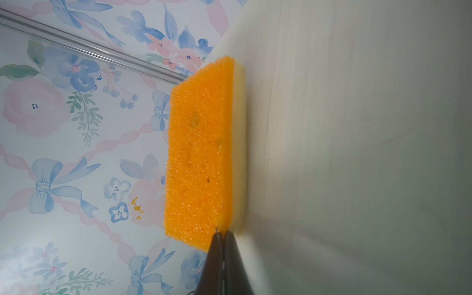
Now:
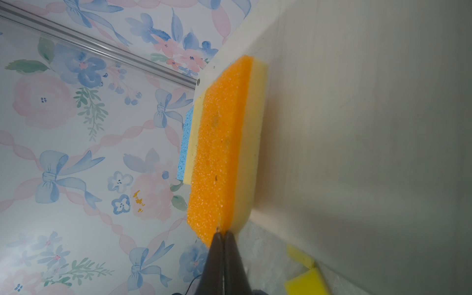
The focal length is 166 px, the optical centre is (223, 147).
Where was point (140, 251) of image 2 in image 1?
[140, 260]
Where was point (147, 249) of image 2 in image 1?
[146, 257]
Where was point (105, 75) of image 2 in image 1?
[99, 78]
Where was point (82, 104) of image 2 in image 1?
[76, 109]
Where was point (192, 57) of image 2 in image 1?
[188, 57]
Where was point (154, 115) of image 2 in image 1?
[151, 119]
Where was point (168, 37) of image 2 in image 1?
[162, 36]
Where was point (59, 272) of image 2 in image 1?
[56, 284]
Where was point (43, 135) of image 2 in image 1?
[35, 142]
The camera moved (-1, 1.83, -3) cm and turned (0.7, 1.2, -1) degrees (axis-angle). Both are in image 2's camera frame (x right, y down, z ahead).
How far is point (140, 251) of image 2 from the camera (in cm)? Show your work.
In image 1: (140, 260)
Lens distortion: small, but non-square pixels can throw off triangulation
Estimated depth ≈ 59.9 cm
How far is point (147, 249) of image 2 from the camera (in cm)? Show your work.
In image 1: (146, 257)
Lens distortion: small, but non-square pixels can throw off triangulation
Estimated depth ≈ 60.9 cm
